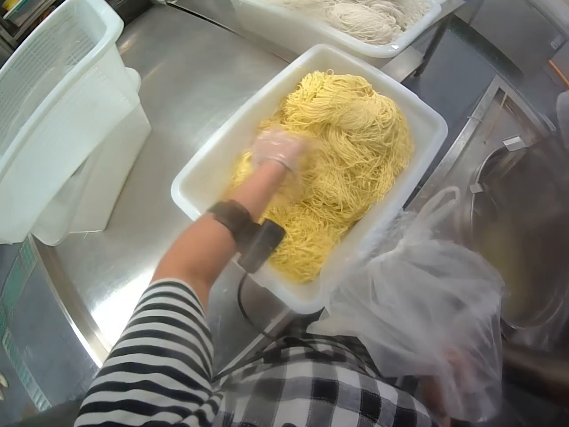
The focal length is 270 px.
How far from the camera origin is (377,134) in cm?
44.4

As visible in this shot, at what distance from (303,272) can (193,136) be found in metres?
0.423

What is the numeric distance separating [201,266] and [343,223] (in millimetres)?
314

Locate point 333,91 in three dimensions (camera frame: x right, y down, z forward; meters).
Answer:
(0.087, -0.217, 0.445)

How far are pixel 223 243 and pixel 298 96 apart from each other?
331 millimetres

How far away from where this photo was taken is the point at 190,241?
297mm

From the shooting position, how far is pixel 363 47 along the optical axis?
1.484ft

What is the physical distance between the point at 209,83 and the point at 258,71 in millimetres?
156

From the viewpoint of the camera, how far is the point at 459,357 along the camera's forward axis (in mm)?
208

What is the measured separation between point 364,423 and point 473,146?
0.710 m

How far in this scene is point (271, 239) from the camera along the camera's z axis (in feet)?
1.136

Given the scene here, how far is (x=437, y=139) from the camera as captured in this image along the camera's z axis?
445 millimetres

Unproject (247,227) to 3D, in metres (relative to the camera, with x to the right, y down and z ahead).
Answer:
(-0.047, 0.017, 0.347)

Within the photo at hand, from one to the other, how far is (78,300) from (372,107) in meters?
0.821

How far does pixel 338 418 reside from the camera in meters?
0.165

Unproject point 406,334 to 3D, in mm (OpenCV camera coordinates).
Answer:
(135, 131, 256)

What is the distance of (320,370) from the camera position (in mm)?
221

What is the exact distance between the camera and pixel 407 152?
483 mm
